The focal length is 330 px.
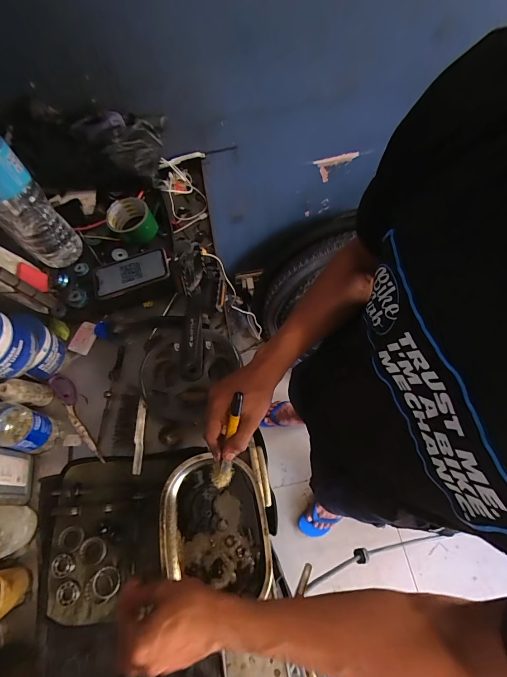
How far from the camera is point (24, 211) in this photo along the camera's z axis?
0.583 metres

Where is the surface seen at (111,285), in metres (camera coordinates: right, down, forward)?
(-0.278, -0.103, 0.642)

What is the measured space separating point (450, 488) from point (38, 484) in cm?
61.2

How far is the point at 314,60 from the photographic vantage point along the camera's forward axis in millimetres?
673

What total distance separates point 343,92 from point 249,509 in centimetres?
95.5

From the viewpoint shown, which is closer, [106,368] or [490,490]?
[490,490]

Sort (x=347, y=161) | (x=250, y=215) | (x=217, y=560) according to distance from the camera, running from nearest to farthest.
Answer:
(x=217, y=560) < (x=347, y=161) < (x=250, y=215)

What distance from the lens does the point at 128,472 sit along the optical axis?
0.552 meters

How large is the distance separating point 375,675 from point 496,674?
96mm

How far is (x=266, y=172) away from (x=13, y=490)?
37.37 inches

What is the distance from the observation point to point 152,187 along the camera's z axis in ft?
2.374

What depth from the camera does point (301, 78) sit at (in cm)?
69.2

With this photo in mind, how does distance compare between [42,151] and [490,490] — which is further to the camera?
[42,151]

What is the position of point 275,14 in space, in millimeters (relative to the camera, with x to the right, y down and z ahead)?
(34, -491, 498)

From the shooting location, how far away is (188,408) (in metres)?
0.557

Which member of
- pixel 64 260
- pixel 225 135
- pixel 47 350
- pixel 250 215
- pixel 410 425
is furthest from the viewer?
pixel 250 215

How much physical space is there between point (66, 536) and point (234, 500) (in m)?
0.261

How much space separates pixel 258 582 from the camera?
46.5 cm

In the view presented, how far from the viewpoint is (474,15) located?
0.775 meters

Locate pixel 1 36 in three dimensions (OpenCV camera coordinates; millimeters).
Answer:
(-433, -518, 562)

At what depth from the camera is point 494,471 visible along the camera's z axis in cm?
20.7

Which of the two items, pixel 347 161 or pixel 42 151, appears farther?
pixel 347 161

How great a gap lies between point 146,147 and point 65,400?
21.57 inches
